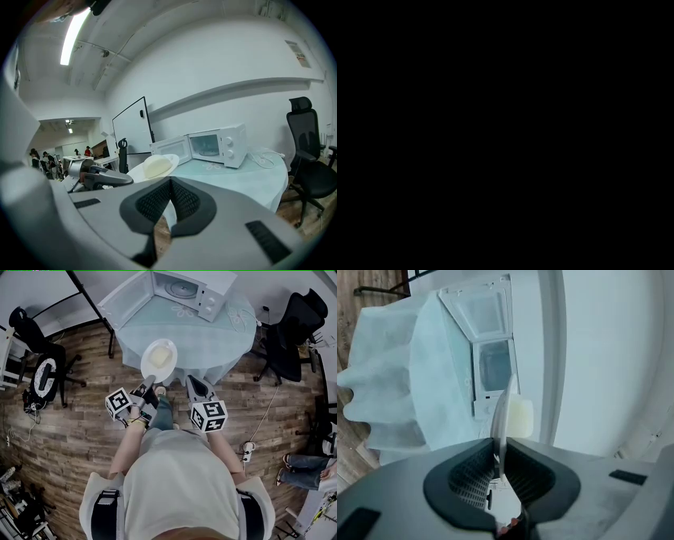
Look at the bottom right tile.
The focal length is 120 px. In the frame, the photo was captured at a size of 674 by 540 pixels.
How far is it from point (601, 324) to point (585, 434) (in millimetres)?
1435

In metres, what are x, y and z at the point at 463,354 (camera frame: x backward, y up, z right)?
(-0.535, 0.239, -0.205)

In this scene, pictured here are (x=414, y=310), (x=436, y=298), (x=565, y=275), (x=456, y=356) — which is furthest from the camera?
(x=565, y=275)

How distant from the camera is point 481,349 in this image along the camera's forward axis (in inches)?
25.95

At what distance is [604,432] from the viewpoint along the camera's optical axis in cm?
165.7

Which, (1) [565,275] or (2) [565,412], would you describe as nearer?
(1) [565,275]

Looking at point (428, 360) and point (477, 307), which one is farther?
point (477, 307)

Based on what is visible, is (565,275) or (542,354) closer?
(565,275)

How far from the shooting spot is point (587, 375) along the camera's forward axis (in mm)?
1094

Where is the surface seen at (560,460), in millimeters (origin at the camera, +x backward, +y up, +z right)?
(-76, -37, 35)

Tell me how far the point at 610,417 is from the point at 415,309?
2.181 metres

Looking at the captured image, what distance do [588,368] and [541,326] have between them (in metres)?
0.623

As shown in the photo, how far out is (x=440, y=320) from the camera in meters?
0.311

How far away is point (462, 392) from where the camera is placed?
524mm

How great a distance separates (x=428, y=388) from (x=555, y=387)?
130.1 centimetres

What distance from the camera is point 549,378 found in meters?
1.261

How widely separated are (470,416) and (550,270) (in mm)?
1326

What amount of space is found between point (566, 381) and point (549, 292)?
0.859 meters

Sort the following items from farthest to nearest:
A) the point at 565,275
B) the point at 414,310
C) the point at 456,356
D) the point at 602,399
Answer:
the point at 602,399 → the point at 565,275 → the point at 456,356 → the point at 414,310

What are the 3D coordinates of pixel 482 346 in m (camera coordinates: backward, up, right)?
(-0.646, 0.342, -0.132)

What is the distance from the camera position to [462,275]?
62.7 cm

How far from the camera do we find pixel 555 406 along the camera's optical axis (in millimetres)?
1449

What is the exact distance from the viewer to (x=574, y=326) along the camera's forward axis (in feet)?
2.677
